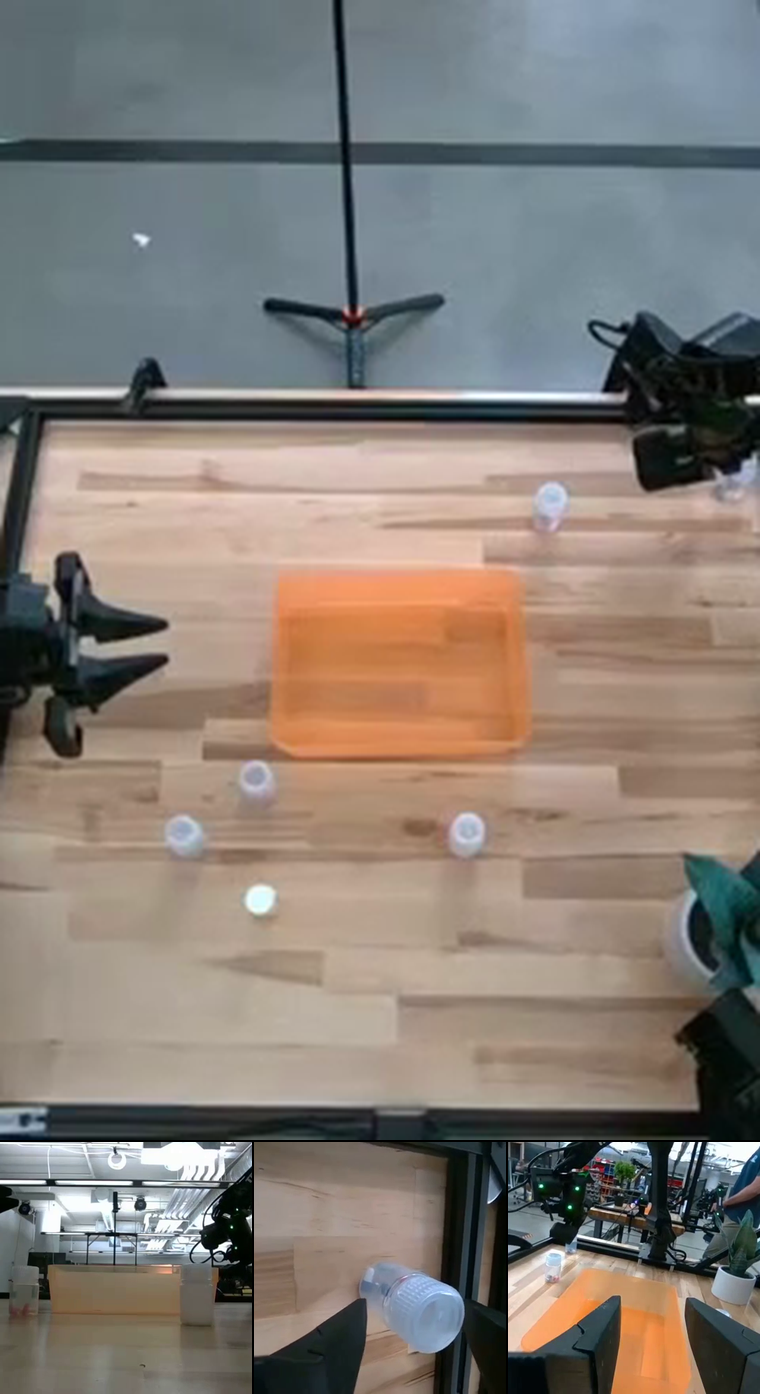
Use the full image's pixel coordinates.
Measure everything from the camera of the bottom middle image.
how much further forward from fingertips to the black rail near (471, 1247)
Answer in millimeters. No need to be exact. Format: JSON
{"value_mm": 57}

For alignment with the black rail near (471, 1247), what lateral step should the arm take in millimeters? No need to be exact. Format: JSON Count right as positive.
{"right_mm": 41}

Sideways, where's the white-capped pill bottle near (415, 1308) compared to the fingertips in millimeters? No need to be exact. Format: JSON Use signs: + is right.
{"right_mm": -3}

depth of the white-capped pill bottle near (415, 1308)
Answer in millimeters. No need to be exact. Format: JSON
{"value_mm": 94}

